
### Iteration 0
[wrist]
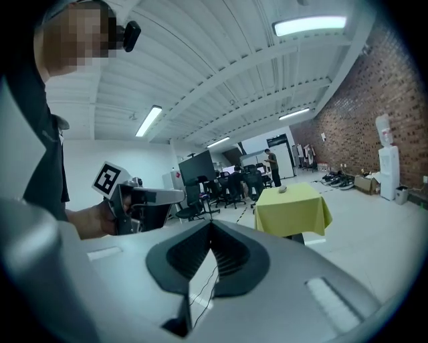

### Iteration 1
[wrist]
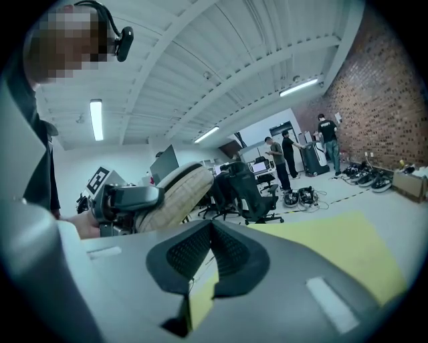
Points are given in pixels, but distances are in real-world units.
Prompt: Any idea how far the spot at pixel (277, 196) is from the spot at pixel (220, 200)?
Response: 3.4 ft

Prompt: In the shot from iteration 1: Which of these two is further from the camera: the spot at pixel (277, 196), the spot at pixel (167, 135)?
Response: The spot at pixel (167, 135)

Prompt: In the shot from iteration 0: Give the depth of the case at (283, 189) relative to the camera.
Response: 3.2 ft

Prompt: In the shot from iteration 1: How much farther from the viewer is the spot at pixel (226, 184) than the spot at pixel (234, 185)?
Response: 2.2 ft

